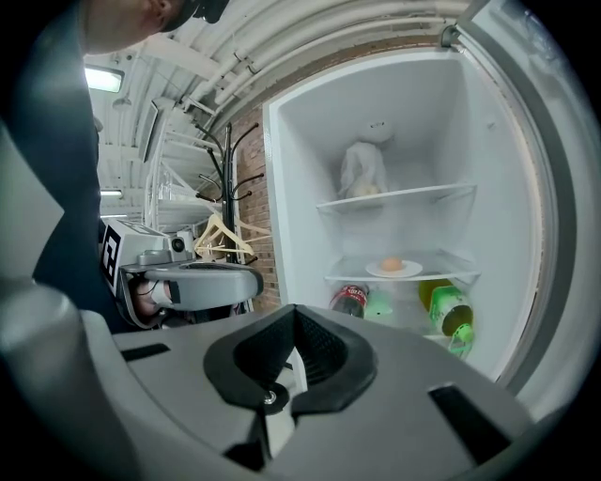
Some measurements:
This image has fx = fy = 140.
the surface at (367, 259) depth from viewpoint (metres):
0.58
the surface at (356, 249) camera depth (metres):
0.60
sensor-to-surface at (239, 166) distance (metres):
1.12
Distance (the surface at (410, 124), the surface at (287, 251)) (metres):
0.48
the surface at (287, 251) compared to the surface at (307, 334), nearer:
surface at (307, 334)
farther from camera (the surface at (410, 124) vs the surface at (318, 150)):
surface at (318, 150)
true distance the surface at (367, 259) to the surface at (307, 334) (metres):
0.56
